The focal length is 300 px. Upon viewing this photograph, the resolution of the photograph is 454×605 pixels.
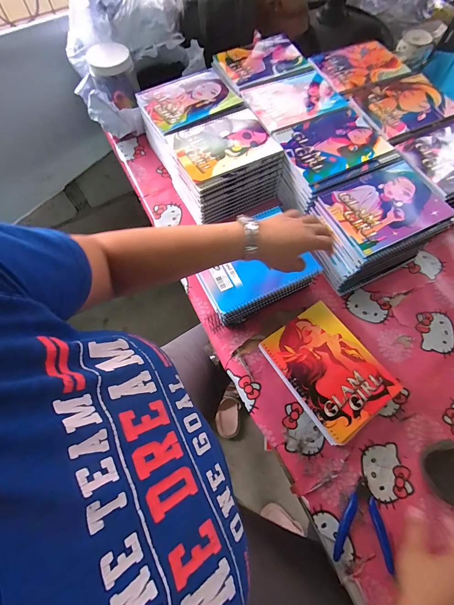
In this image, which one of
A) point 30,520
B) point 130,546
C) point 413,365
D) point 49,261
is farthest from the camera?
point 413,365

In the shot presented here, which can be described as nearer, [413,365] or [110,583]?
[110,583]

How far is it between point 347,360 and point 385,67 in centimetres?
70.5

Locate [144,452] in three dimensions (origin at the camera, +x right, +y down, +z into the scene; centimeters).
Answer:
(-6.4, 11.8, 23.4)

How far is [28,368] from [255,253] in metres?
0.302

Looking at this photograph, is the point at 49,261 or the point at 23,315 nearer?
the point at 23,315

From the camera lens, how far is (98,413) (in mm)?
217

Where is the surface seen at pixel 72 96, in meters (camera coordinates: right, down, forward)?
(-0.444, -0.593, 0.859)

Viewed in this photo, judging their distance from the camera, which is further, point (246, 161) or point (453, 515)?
point (246, 161)

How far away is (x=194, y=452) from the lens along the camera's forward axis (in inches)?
10.82

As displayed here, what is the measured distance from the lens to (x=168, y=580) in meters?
0.198

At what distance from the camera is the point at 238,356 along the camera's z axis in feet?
1.810

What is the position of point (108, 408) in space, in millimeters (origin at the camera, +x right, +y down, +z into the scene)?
(-90, 81, 228)

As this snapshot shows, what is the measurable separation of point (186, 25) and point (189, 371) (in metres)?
0.870

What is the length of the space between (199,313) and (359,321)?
315 mm

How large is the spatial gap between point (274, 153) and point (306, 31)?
1.957 ft

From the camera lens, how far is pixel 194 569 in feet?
0.704

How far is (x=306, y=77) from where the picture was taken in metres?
0.702

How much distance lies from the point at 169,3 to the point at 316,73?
1.331ft

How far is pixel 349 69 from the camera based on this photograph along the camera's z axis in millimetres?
709

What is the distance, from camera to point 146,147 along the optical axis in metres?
0.772

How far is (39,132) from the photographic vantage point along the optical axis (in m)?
0.893

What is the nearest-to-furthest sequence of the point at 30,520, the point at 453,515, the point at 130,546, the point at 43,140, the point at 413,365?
the point at 30,520 → the point at 130,546 → the point at 453,515 → the point at 413,365 → the point at 43,140
